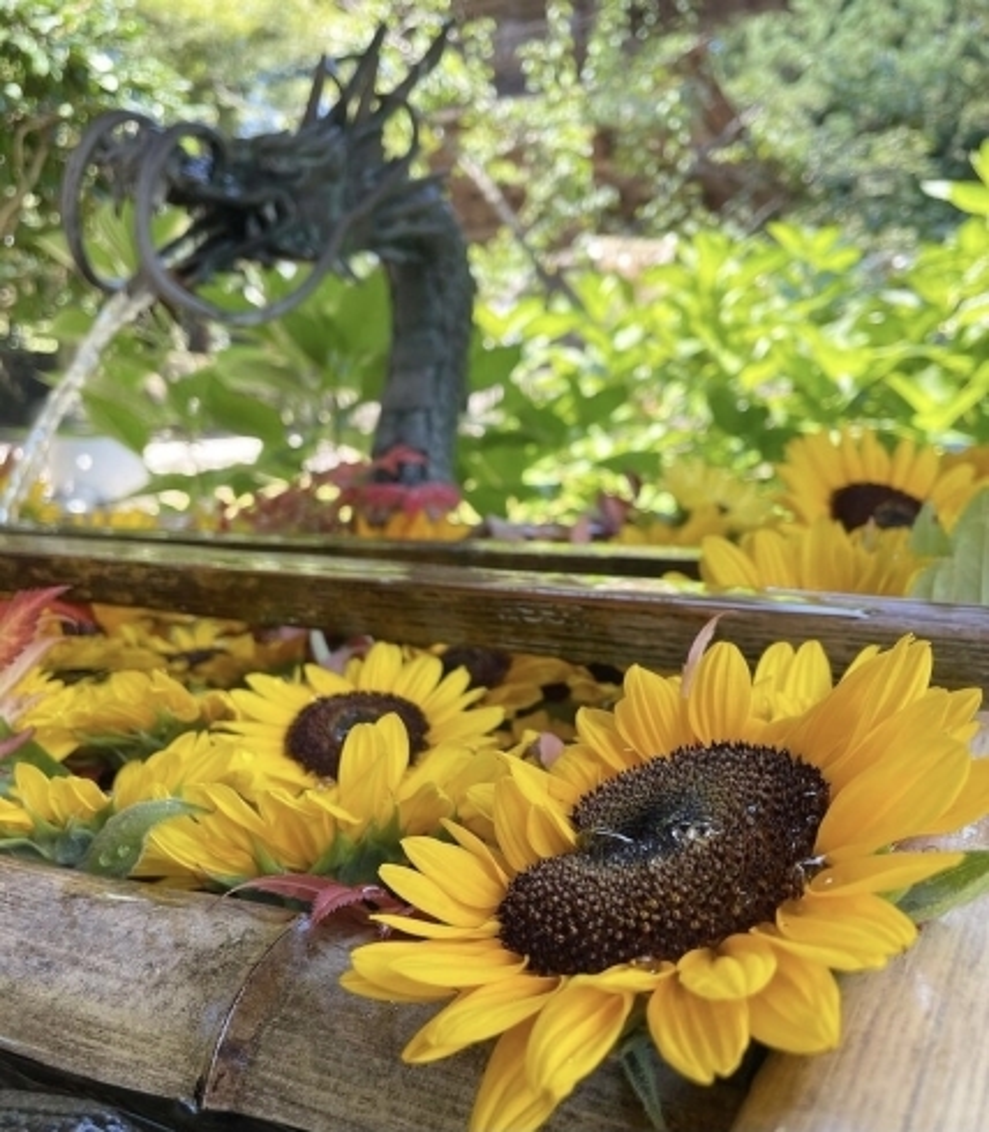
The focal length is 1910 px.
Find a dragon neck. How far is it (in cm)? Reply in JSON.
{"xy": [428, 345], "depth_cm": 153.5}
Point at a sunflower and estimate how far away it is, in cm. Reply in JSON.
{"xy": [320, 816], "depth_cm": 71.0}
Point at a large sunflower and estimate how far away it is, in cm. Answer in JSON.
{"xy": [361, 701], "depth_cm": 86.0}
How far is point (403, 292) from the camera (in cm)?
154.3
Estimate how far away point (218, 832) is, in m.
0.714
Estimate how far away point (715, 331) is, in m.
2.078
